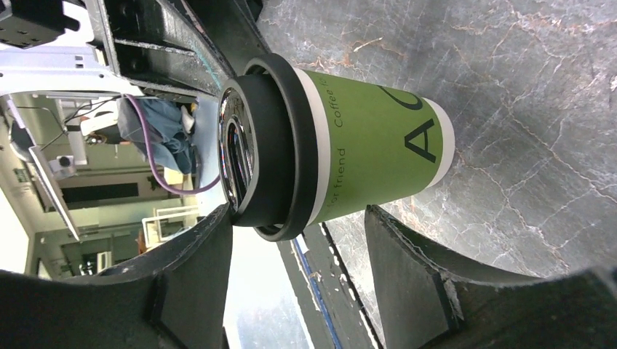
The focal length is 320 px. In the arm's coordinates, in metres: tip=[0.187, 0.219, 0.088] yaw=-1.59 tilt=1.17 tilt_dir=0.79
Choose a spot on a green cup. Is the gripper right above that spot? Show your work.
Green cup: pixel (337, 143)
Spot straight below the gripper: (303, 210)
Gap right in the picture: about 0.019 m
Gap up in the picture: about 0.033 m
Picture right, in the arm's axes = (cos(yaw), sin(yaw)) = (cos(-1.59), sin(-1.59)) = (-0.019, -1.000)
Picture up, in the arm's axes = (-sin(yaw), cos(yaw)) = (1.000, -0.019)
Move = gap right * picture right + gap up * picture up = 0.019 * (-0.019, -1.000) + 0.033 * (1.000, -0.019) = (0.033, -0.020) m
Goal = tip + move = (0.187, 0.219) + (0.033, -0.020) = (0.220, 0.199) m
Distance to move = sqrt(0.033^2 + (-0.020)^2) = 0.039 m
Lined up (within 0.02 m)? 0.039 >= 0.02, so no
